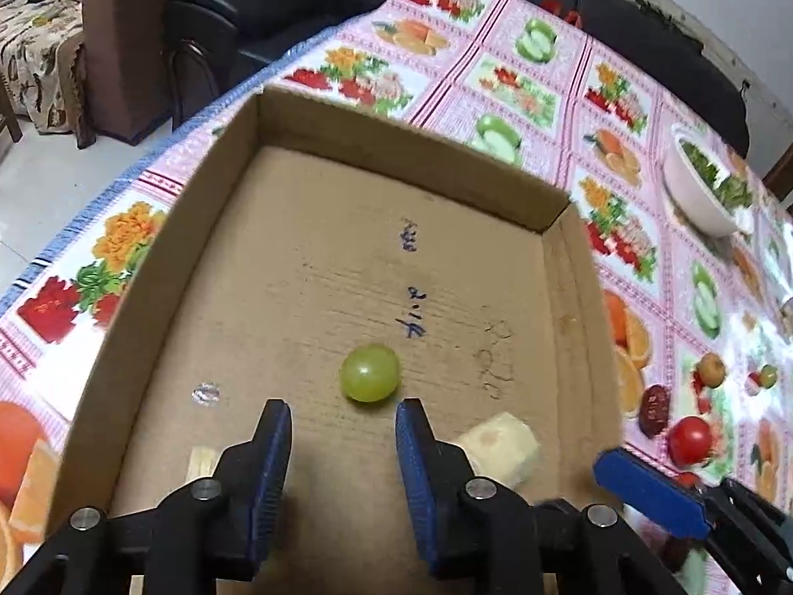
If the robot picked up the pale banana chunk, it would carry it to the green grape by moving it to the left in the frame.
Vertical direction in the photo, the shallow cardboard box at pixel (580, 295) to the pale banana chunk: down.
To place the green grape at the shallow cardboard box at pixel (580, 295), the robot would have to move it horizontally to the right in the image.
